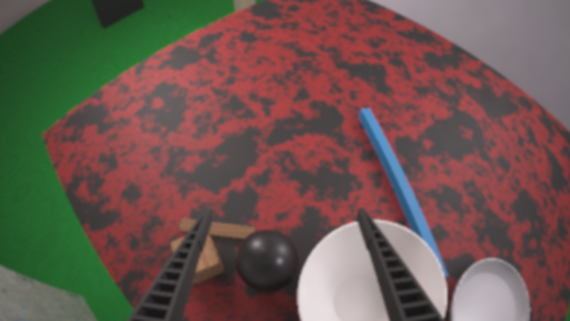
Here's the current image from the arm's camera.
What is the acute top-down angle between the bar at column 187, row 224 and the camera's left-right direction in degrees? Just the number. 4
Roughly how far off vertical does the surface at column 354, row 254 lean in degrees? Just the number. 36
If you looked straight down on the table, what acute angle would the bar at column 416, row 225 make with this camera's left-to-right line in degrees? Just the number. 76
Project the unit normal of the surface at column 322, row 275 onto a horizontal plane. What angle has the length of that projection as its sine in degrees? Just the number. 55
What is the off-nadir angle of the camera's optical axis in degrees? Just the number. 34
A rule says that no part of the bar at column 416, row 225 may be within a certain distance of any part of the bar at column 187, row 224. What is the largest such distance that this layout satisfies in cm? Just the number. 19.5
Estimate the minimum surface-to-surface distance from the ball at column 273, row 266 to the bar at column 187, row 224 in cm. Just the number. 1.4
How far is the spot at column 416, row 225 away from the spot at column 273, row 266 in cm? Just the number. 19.3
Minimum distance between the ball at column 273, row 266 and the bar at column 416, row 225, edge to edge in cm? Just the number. 15.8
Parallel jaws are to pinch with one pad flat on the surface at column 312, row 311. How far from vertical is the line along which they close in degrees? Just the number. 57
